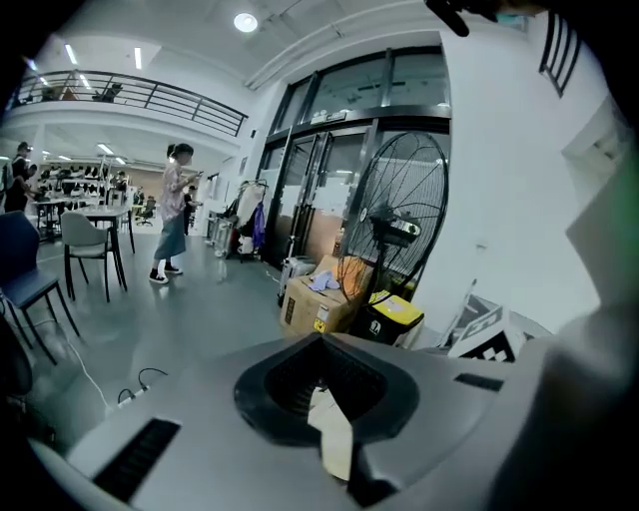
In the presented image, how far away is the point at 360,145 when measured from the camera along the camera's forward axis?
5.716 ft

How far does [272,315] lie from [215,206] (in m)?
3.637

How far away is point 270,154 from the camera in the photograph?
3.108 m

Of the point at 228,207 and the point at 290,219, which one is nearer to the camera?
the point at 290,219

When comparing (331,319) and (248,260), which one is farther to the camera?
(248,260)

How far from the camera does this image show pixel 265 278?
221.4cm

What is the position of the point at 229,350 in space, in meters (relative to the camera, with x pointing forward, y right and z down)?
(0.890, -0.632, 0.669)

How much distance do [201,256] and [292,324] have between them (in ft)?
7.303

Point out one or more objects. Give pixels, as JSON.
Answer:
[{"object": "person", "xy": [173, 215]}]

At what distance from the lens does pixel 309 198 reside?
7.310 feet

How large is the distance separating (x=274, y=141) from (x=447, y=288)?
3.931 m

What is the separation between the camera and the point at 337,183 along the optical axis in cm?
196.2

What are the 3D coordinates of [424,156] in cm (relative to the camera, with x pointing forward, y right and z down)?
(133.5, 124.1, -117.7)

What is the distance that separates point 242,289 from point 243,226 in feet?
4.489

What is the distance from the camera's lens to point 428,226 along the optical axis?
4.386ft

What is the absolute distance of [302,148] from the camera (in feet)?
7.786

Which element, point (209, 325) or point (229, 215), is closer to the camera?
point (209, 325)

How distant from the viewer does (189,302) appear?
1178 mm
